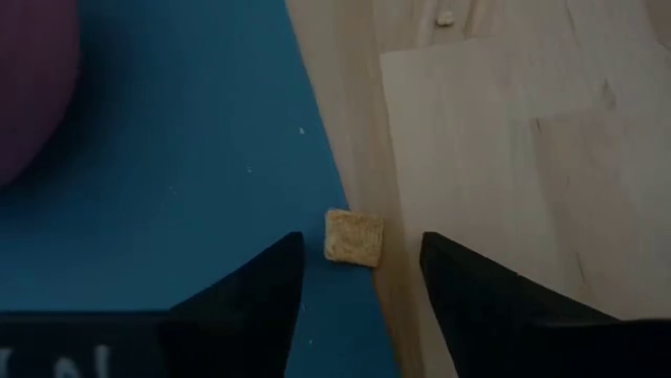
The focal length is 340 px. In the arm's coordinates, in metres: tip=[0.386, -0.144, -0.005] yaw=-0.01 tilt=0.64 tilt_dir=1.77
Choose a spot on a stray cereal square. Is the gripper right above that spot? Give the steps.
Stray cereal square: at (352, 235)
Going straight down, the gripper lands at: (369, 251)
Offset right in the picture ≈ -0.005 m
Offset up in the picture ≈ 0.004 m
Picture right, in the arm's axes = (cos(yaw), sin(yaw)) = (cos(-0.01), sin(-0.01)) = (1.000, -0.010)
Picture up, in the arm's axes = (-sin(yaw), cos(yaw)) = (0.010, 1.000)
Move = offset right · picture right + offset up · picture up = -0.005 · (1.000, -0.010) + 0.004 · (0.010, 1.000) = (-0.005, 0.004) m
Goal = tip + move = (0.386, -0.144) + (-0.005, 0.004) = (0.381, -0.140) m
Length of the move = √((-0.005)² + 0.004²) = 0.006 m
Lined up (within 0.02 m)? 0.006 < 0.02, so yes
